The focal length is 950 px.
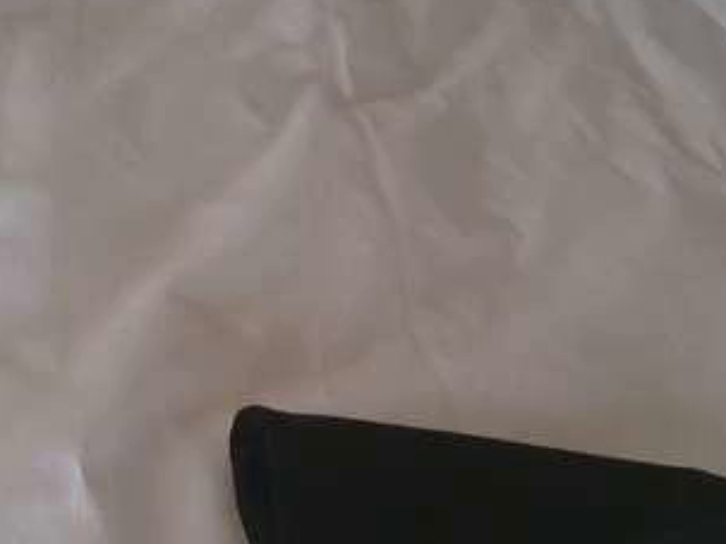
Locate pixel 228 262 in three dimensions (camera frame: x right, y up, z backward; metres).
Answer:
(-0.062, 0.004, -0.435)

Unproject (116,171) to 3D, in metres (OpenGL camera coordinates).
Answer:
(-0.119, 0.048, -0.455)

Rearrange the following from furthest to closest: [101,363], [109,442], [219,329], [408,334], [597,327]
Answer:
[597,327], [408,334], [219,329], [101,363], [109,442]

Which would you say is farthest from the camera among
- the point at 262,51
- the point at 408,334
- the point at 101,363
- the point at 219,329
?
the point at 262,51

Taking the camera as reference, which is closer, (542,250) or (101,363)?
(101,363)

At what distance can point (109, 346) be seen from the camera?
360 millimetres

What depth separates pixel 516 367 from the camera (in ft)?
1.531

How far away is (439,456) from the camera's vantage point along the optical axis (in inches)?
13.63

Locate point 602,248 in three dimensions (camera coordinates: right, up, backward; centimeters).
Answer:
(15.0, 1.4, -60.8)

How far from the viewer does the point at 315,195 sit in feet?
1.672

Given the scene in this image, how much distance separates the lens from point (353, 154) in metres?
0.561

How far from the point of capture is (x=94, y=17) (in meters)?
0.567

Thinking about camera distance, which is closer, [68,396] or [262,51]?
[68,396]

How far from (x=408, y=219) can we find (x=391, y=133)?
9.8 centimetres

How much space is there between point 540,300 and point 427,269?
71 millimetres

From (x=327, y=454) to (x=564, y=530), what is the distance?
0.325 ft

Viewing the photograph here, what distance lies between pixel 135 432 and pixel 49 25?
30.5 centimetres

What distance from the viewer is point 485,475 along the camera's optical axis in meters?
0.352

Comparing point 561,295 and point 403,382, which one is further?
point 561,295

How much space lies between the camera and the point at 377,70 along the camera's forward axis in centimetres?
67.9

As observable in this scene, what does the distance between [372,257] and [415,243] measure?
0.123 feet

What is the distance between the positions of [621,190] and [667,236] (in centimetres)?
4.9

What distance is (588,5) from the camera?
1060 mm
